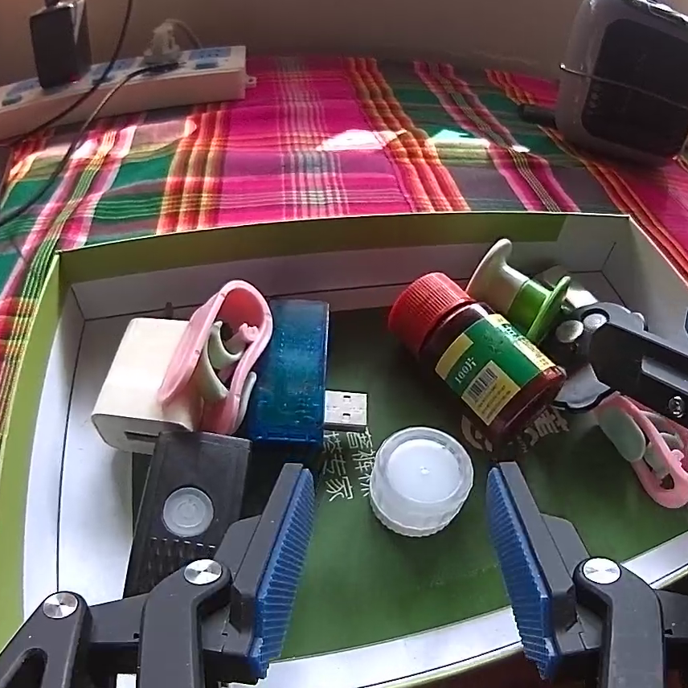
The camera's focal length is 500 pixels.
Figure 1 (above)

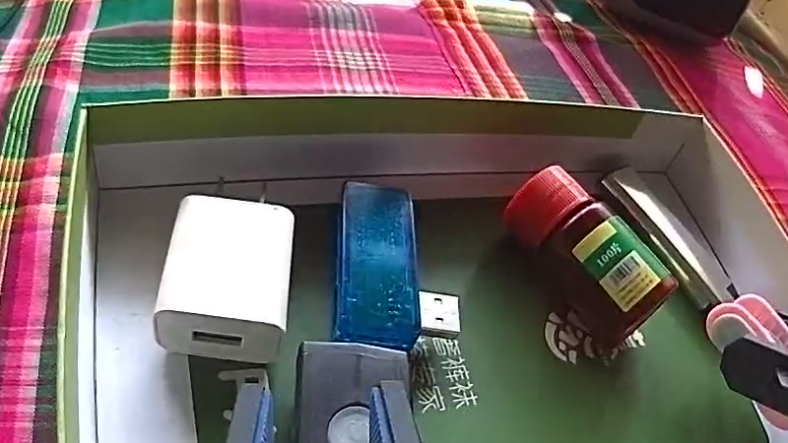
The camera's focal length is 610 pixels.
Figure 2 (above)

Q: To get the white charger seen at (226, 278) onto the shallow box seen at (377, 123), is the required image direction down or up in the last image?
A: up
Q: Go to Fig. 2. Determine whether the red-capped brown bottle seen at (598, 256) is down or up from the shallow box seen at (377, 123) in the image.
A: down
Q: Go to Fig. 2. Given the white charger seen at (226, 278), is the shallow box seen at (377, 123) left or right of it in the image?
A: right
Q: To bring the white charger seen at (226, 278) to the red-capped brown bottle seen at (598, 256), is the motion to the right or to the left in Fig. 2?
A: right
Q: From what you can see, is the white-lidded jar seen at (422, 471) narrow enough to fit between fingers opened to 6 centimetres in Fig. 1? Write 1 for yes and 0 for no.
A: 1
